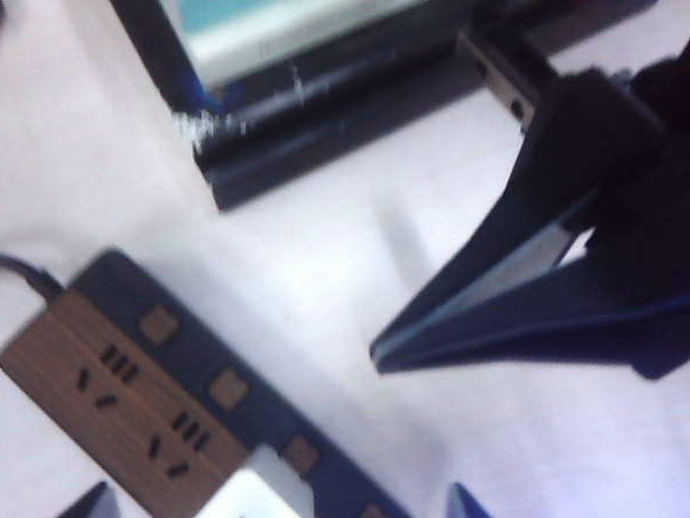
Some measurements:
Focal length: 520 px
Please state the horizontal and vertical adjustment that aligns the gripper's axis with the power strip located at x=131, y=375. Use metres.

Move the gripper 0.078 metres left and 0.068 metres down.

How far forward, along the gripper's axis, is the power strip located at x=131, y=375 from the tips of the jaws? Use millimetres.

Around 114 millimetres to go.

